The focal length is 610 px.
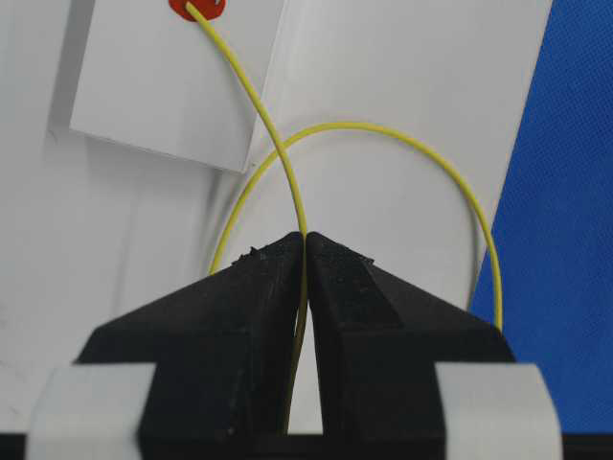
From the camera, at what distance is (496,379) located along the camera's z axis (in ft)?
0.222

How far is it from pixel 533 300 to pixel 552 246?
0.82 inches

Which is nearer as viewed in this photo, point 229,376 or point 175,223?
point 229,376

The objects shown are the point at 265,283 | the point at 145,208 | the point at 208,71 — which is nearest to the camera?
the point at 265,283

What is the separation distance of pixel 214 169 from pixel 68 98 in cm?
5.2

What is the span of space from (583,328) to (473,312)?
4.5 cm

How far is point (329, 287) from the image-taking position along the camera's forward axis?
0.349 ft

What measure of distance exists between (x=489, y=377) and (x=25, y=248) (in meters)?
0.174

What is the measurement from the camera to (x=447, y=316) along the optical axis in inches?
3.28

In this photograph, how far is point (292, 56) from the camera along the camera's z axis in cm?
20.1

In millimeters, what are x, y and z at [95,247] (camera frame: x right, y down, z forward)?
(-67, 7, 203)

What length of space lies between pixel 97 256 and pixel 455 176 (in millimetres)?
124

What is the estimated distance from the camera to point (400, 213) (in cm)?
21.0

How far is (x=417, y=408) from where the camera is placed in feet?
0.212

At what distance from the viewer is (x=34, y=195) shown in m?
0.200

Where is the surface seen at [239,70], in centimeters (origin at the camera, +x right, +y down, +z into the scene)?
(-1.6, -4.4, 17.4)

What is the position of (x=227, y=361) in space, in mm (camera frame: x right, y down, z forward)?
(-8, 16, 70)

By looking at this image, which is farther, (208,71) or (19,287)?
(19,287)

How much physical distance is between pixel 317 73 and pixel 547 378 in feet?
0.466

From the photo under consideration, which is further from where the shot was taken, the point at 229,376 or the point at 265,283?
the point at 265,283

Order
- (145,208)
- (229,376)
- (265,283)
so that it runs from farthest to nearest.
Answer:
(145,208) → (265,283) → (229,376)

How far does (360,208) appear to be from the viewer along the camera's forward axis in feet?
0.687

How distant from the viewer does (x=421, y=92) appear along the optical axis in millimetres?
205
